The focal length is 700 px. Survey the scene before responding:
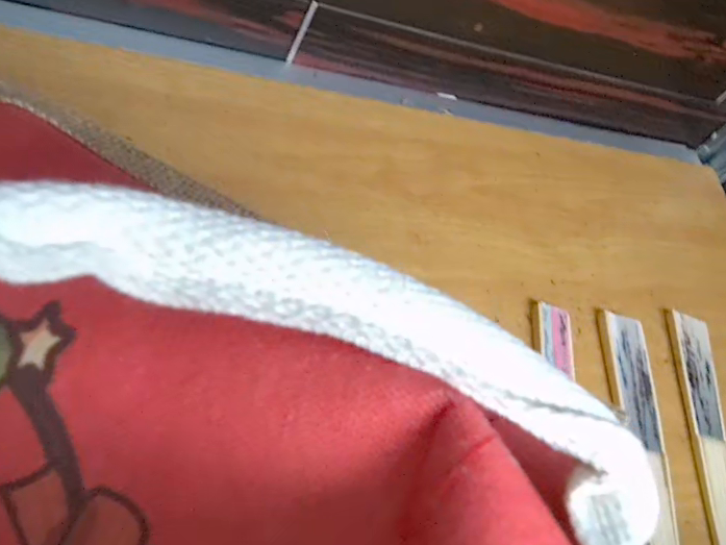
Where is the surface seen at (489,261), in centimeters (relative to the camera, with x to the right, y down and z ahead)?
(9.5, -0.5, 51.8)

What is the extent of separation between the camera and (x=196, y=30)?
502mm

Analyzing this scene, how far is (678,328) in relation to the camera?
0.575 m

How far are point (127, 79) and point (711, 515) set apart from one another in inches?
19.15

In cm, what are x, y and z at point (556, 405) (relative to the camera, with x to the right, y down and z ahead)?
(3.2, 2.1, 11.3)

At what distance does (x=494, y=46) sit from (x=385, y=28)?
0.096 m

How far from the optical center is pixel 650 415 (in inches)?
20.06

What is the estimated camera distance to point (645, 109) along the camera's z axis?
0.689m

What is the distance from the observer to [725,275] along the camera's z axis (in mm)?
653

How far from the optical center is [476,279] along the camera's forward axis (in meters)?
0.502

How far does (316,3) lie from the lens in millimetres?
504

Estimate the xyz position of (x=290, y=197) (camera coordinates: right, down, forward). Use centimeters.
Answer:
(-4.6, -4.3, 46.5)

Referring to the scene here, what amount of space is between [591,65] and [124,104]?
390mm

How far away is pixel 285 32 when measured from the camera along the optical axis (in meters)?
0.518

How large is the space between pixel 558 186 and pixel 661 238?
118 mm

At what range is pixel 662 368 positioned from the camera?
21.51 inches
